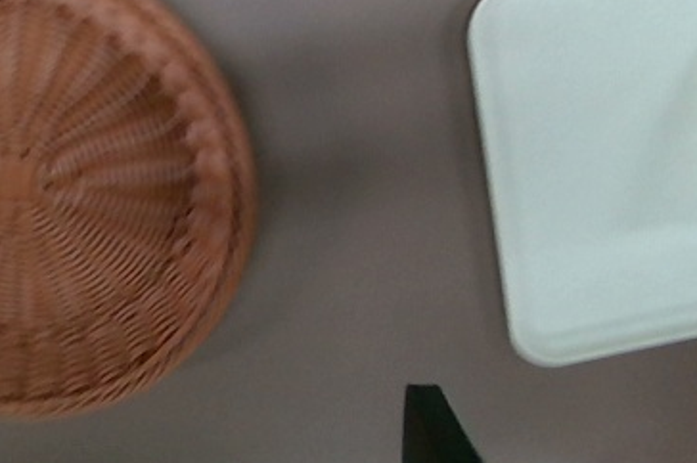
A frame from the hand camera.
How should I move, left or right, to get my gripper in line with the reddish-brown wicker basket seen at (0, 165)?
Confirmed: left.
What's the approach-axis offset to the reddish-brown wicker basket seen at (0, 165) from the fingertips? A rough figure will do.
Roughly 30 centimeters.
